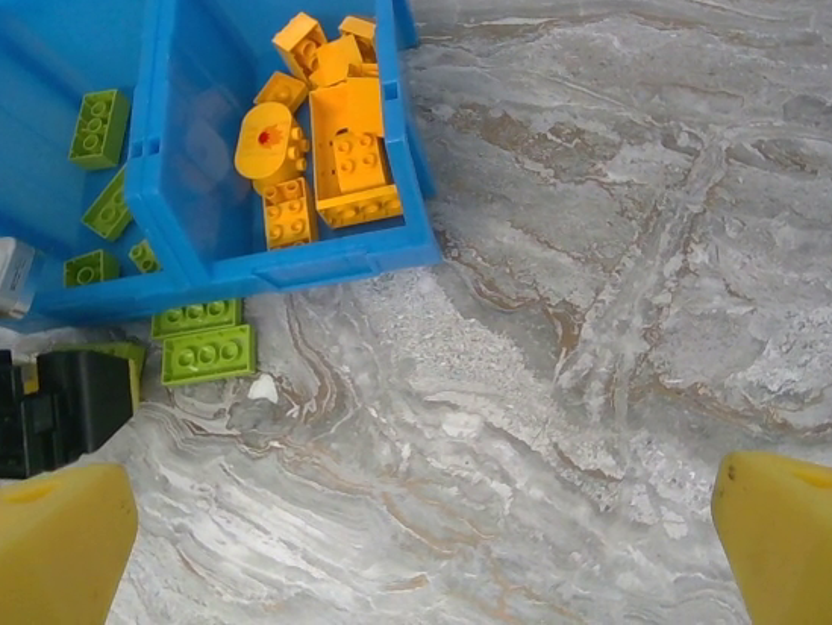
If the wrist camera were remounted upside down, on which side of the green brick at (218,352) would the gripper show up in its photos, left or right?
left
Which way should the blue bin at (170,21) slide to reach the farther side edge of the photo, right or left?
right
